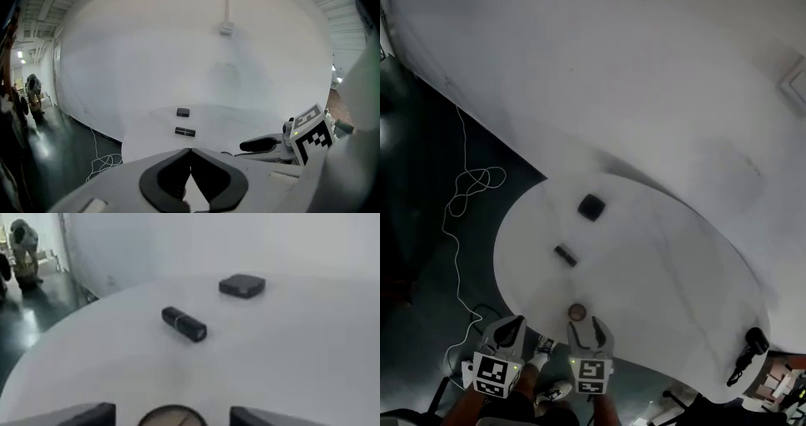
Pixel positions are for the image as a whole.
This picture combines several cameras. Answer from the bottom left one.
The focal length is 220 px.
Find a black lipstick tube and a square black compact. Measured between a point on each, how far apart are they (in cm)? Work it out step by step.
Black lipstick tube: at (183, 325), depth ~ 26.7 cm
Square black compact: at (244, 287), depth ~ 36.4 cm
Offset in the image plane ~ 12.0 cm
Depth offset = 36.4 - 26.7 = 9.7 cm
Distance = sqrt(offset in the image plane**2 + depth offset**2) = sqrt(12.0**2 + 9.7**2) = 15.4 cm
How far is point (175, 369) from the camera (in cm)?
21.5
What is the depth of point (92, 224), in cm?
189.7
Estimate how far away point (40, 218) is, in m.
4.037
